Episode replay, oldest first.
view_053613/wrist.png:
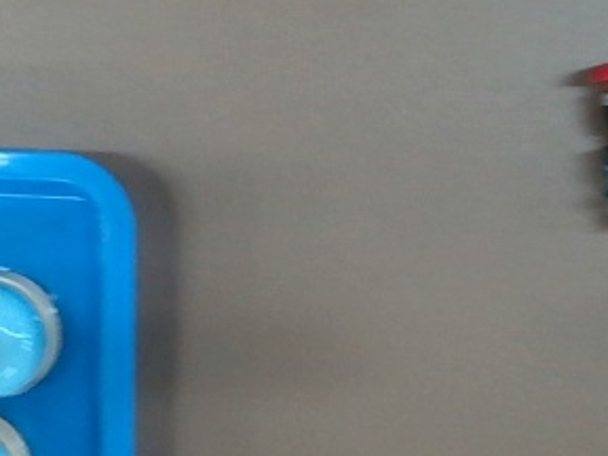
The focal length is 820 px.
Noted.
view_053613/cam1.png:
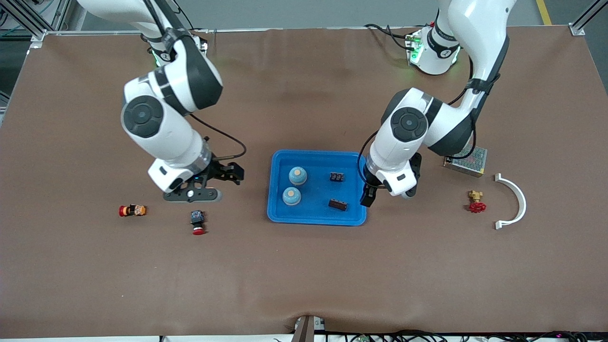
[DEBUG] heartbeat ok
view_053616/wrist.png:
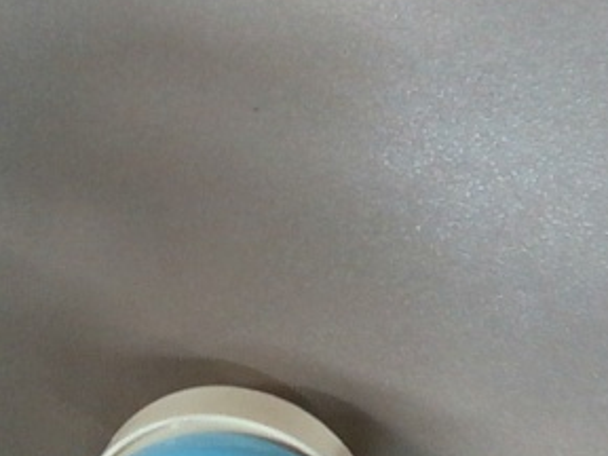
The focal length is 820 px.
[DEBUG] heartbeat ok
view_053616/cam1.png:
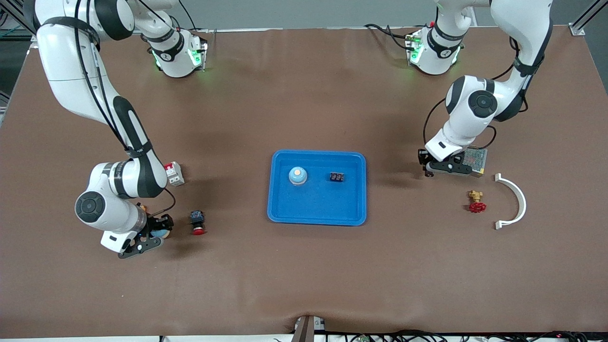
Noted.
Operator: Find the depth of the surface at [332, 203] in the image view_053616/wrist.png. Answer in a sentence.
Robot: Relative to the camera, the surface at [332, 203] in the image view_053616/wrist.png sits at a depth of 0.162 meters.
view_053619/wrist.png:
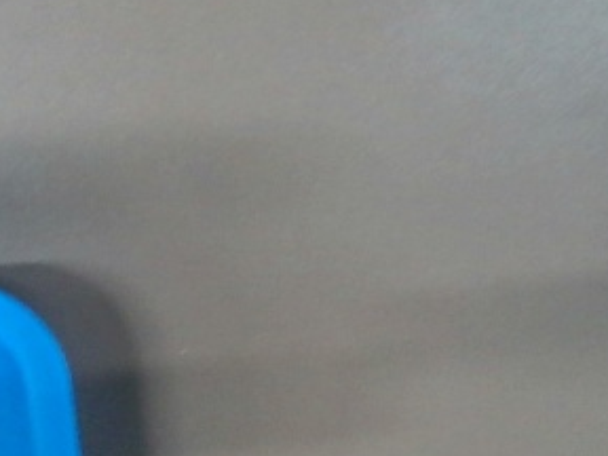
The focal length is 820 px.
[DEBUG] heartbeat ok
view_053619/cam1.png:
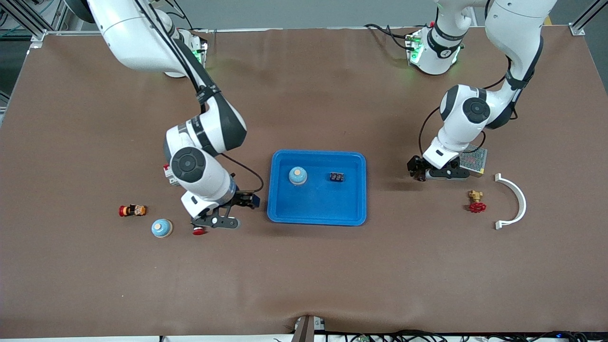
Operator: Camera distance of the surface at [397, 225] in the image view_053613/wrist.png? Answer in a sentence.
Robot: Seen from the camera, the surface at [397, 225] in the image view_053613/wrist.png lies at a depth of 0.407 meters.
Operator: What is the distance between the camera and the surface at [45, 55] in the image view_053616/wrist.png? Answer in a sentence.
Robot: The range from the camera to the surface at [45, 55] in the image view_053616/wrist.png is 0.155 meters.
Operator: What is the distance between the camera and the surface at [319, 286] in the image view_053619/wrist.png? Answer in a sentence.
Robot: The range from the camera to the surface at [319, 286] in the image view_053619/wrist.png is 0.287 meters.
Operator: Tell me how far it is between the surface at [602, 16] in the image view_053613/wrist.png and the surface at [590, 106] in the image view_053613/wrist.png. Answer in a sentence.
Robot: From the surface at [602, 16] in the image view_053613/wrist.png to the surface at [590, 106] in the image view_053613/wrist.png it is 0.043 meters.
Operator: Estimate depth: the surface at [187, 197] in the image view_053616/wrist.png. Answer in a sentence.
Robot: The surface at [187, 197] in the image view_053616/wrist.png has a depth from the camera of 0.161 meters.
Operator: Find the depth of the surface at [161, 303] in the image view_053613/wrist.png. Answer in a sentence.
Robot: The z-distance from the camera to the surface at [161, 303] in the image view_053613/wrist.png is 0.420 meters.
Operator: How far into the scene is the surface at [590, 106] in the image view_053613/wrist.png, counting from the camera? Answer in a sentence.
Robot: The z-distance from the camera to the surface at [590, 106] in the image view_053613/wrist.png is 0.394 meters.
